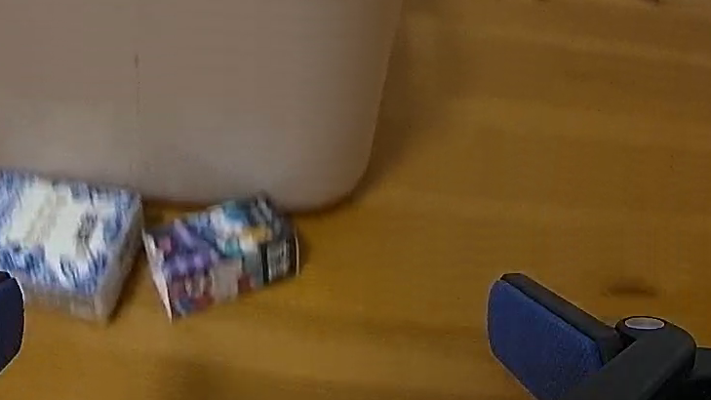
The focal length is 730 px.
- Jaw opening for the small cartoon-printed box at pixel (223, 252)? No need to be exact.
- ~3 cm.
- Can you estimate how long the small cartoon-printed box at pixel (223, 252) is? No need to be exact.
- ~5 cm.
